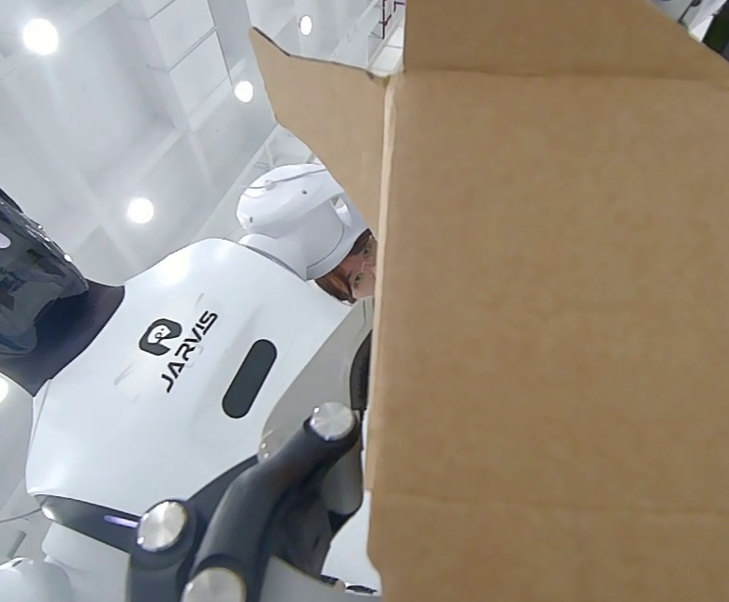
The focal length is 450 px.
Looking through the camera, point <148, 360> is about 0.4 m away.
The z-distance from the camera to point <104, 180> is 4.4 m.
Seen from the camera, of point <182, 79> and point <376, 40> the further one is point <376, 40>.
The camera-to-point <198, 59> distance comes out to 4.7 m.
